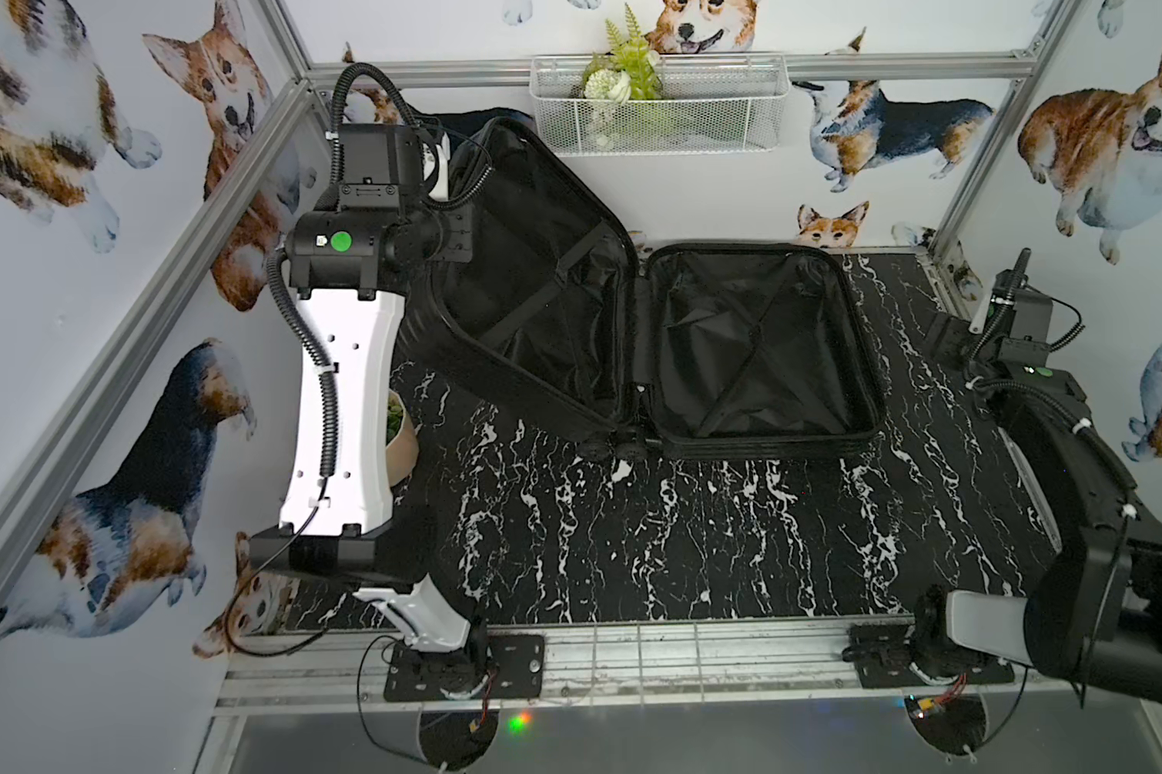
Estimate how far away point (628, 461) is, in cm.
93.5
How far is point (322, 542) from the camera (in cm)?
46.8
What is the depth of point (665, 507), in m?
0.892
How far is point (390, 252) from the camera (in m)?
0.442
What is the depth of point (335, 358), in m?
0.423
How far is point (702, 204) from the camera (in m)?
1.225
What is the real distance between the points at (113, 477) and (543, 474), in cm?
51.8
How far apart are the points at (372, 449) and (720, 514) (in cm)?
58.6
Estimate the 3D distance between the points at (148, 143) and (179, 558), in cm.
48.2
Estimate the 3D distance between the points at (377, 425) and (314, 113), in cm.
76.0
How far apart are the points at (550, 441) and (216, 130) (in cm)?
64.6
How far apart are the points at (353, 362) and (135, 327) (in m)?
0.360
